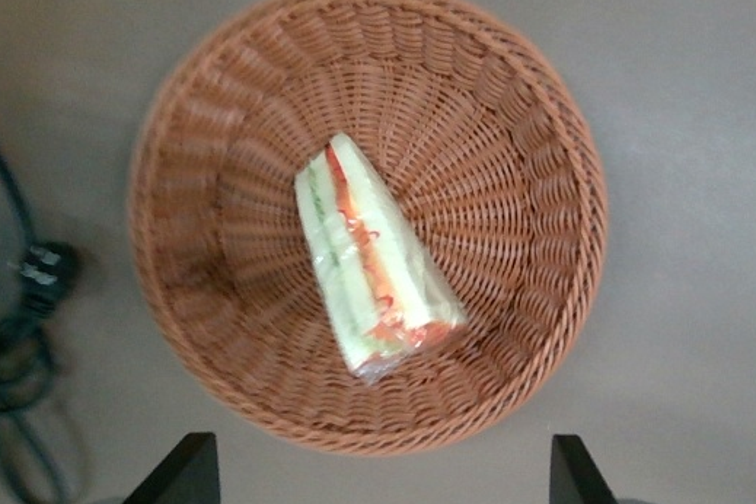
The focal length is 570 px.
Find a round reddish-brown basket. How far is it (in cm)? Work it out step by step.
Pixel: (544, 123)
Edges: (242, 15), (496, 421)
Size in the image = √((496 − 242)² + (421 − 15)²) = 479 px
True size ≈ 28.8 cm
Distance from the camera = focal length × true size / size in the image = 570 × 28.8 / 479 = 34.3 cm
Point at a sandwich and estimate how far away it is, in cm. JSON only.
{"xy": [369, 261], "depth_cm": 29.6}
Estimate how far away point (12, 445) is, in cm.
43.6
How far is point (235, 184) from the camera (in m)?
0.383
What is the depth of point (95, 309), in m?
0.415
